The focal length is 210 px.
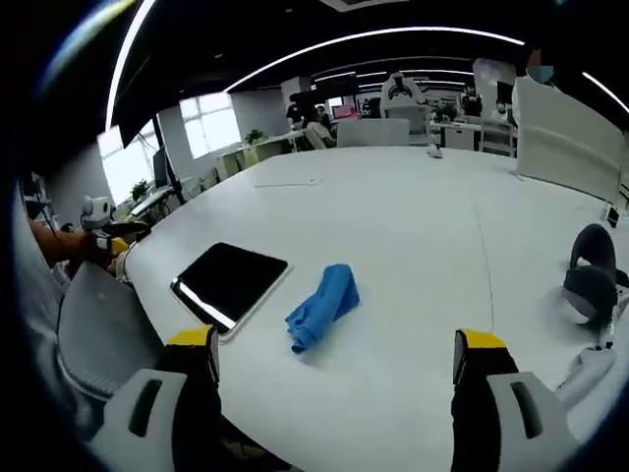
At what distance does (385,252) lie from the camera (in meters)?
0.31

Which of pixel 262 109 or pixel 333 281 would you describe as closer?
pixel 333 281

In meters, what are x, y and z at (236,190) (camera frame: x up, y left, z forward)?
(0.208, 0.390, 0.827)

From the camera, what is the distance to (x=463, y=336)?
0.08 m

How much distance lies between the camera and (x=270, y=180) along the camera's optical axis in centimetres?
81.5

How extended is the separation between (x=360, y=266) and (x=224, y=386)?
23.6 centimetres

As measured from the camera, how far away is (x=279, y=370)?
0.17 m

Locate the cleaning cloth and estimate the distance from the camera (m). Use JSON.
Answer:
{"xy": [321, 304], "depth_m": 0.206}

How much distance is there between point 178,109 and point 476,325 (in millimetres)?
5837

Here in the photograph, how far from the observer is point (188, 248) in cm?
44.5

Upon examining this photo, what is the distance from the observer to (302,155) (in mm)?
1223

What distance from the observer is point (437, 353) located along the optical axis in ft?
0.52

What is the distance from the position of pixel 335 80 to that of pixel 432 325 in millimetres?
3361

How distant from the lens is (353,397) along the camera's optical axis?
0.463 ft

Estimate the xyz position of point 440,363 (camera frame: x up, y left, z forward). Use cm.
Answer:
(-12.0, -11.0, 14.7)

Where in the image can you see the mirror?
(228, 282)

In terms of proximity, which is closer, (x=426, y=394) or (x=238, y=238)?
(x=426, y=394)

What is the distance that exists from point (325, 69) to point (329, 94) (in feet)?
10.89

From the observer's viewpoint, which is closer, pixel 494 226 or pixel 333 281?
pixel 333 281
